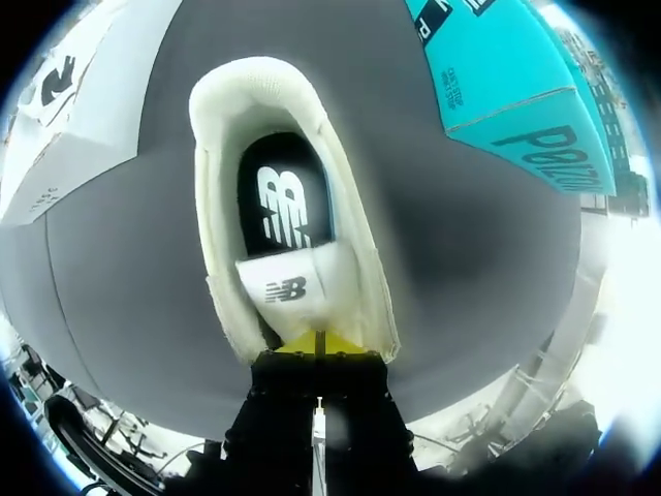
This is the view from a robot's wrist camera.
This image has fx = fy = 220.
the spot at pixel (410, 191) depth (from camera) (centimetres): 18.2
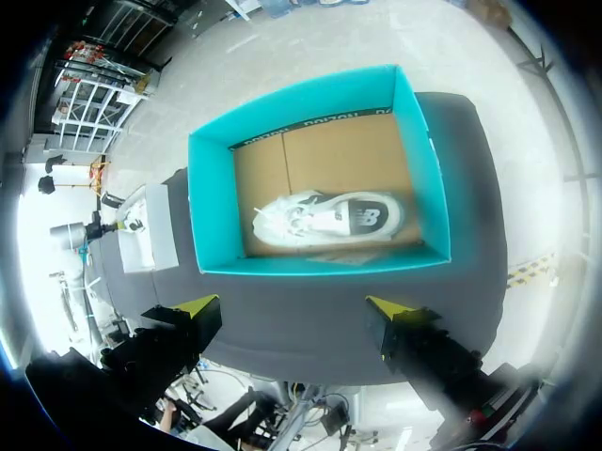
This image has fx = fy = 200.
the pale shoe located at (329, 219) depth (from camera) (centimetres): 30.8
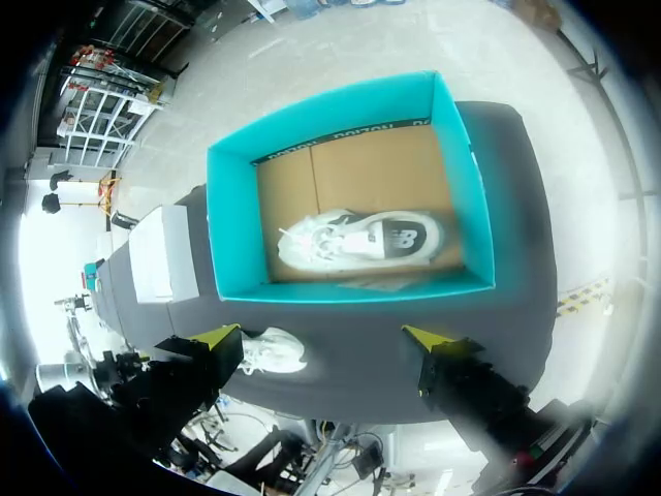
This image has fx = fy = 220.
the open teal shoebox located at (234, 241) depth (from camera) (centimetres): 39.1
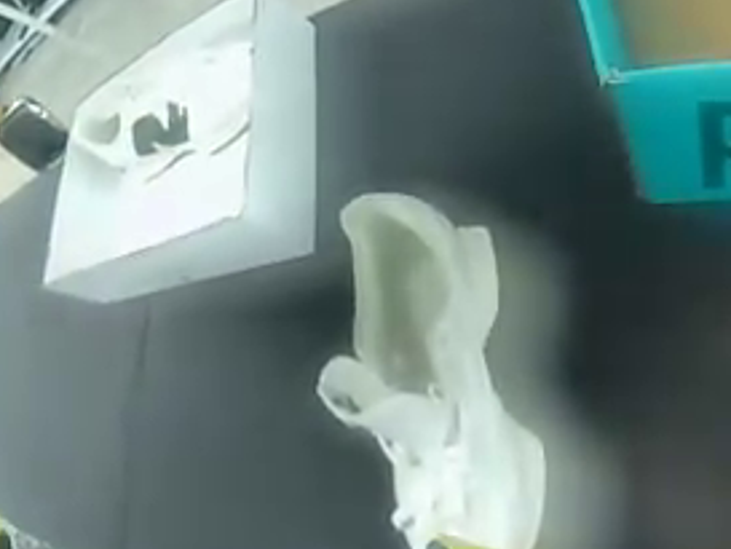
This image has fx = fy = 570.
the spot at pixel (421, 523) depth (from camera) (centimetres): 34.2
